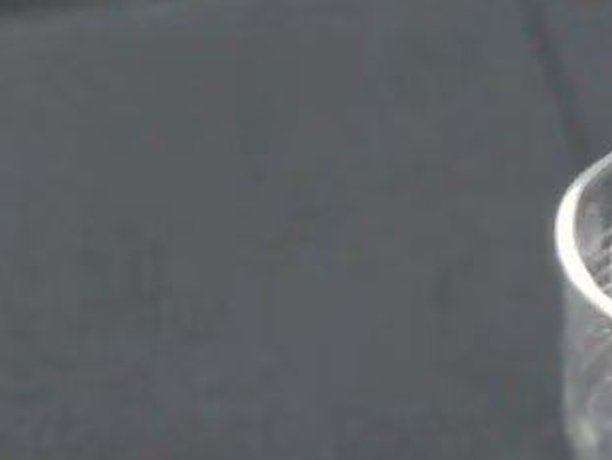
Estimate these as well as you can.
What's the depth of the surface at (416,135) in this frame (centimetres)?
Around 46.3 cm
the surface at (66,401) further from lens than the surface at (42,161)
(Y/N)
N
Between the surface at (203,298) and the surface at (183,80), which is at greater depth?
The surface at (183,80)
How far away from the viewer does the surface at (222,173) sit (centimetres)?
Around 46.6 cm
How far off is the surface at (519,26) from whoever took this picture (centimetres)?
Around 49.5 cm
